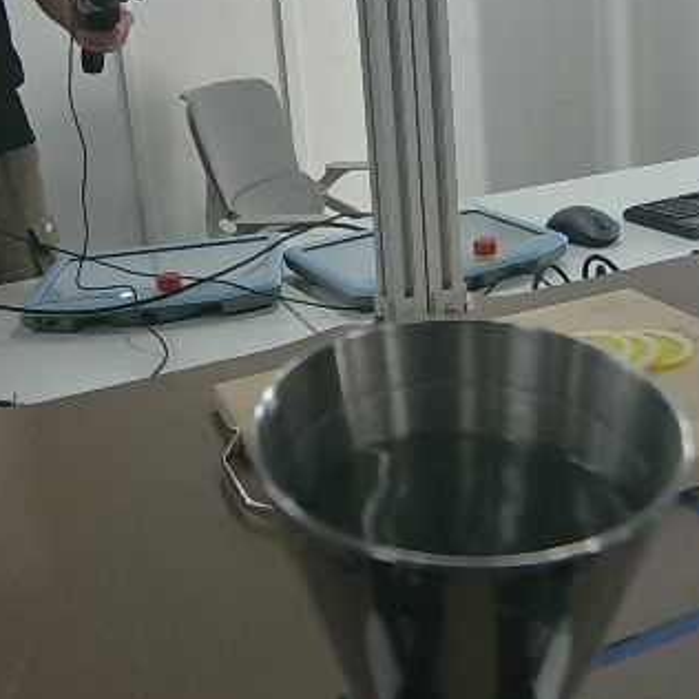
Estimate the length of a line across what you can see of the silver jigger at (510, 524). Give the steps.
Real size ~ 5.9 cm
Edges: (282, 524), (651, 524)
Size in pixels = 651 - 282 = 369 px
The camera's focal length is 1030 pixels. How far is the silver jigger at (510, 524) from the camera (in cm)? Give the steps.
Distance = focal length * real size / size in pixels = 1030 * 5.9 / 369 = 16.5 cm
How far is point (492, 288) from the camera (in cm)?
114.7
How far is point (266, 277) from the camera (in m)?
1.187
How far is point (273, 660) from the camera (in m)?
0.429
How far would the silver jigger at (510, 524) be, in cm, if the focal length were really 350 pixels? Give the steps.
Distance = focal length * real size / size in pixels = 350 * 5.9 / 369 = 5.6 cm
